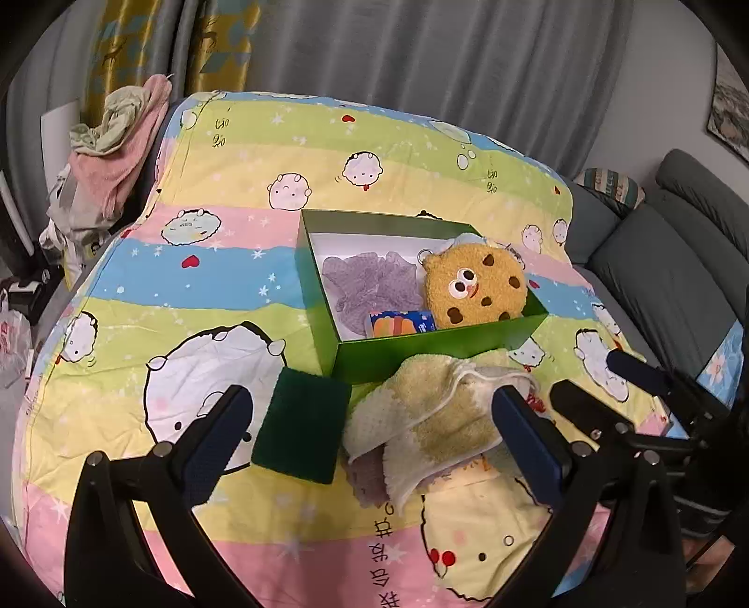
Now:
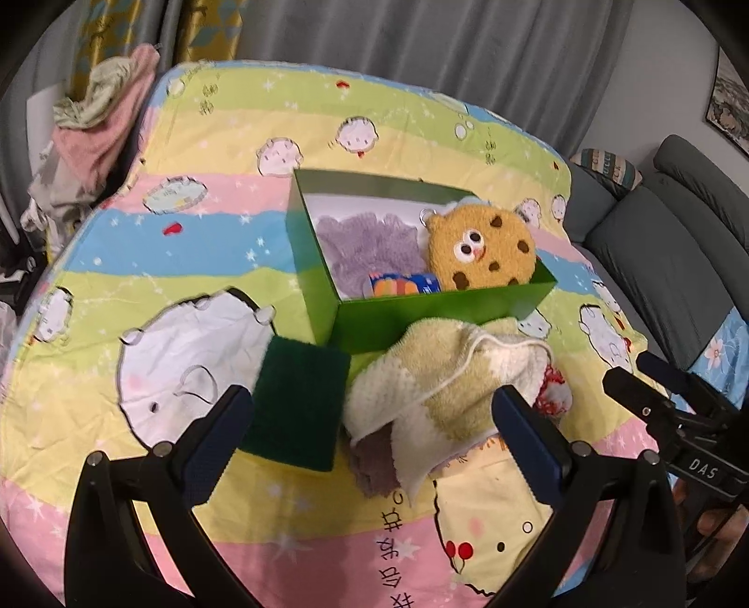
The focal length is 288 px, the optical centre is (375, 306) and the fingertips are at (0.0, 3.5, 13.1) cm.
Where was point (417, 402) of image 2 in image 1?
[407, 428]
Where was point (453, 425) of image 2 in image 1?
[437, 448]
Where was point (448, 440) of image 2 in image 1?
[433, 461]
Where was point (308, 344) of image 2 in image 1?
[314, 375]
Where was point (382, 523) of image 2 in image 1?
[374, 530]
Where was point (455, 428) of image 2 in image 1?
[438, 451]
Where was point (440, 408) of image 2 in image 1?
[426, 433]
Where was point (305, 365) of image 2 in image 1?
[311, 393]
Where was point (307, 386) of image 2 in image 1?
[312, 412]
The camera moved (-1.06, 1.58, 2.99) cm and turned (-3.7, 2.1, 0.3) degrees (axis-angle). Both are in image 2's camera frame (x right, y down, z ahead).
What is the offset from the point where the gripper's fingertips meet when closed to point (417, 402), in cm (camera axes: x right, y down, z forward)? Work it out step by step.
Same point in image 1: (407, 428)
Lens distortion: small
Without the rotation = (407, 428) rotated by (3.7, -2.1, -0.3) degrees = (396, 406)
Disparity in x = 396 − 417 = -21 px
Pixels from centre = 396 − 375 = 21 px
Depth = (focal length × move right − pixels from centre × move ahead) / disparity = (288 × (-1.06) − 21 × 2.99) / (-21) = (-305.28 − 62.79) / (-21) = -368.07 / (-21) = 17.5 cm
Right of the camera ≈ 2.7 cm
Down from the camera ≈ 6.2 cm
From the fingertips = (right, down, depth) − fingertips = (2.7, 6.2, 17.5) − (0.0, 3.5, 13.1) = (2.7, 2.7, 4.4) cm
Between the fingers? no
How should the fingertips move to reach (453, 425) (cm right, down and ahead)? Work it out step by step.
Same point in image 1: (437, 448)
Lens distortion: noticeable, but triangulation still works here
Without the rotation = (437, 448) rotated by (3.7, -2.1, -0.3) degrees = (425, 424)
Disparity in x = 425 − 453 = -28 px
Pixels from centre = 425 − 375 = 50 px
Depth = (focal length × move right − pixels from centre × move ahead) / disparity = (288 × (-1.06) − 50 × 2.99) / (-28) = (-305.28 − 149.5) / (-28) = -454.78 / (-28) = 16.2 cm
Right of the camera ≈ 4.8 cm
Down from the camera ≈ 7.4 cm
From the fingertips = (right, down, depth) − fingertips = (4.8, 7.4, 16.2) − (0.0, 3.5, 13.1) = (4.8, 3.9, 3.1) cm
Between the fingers? no
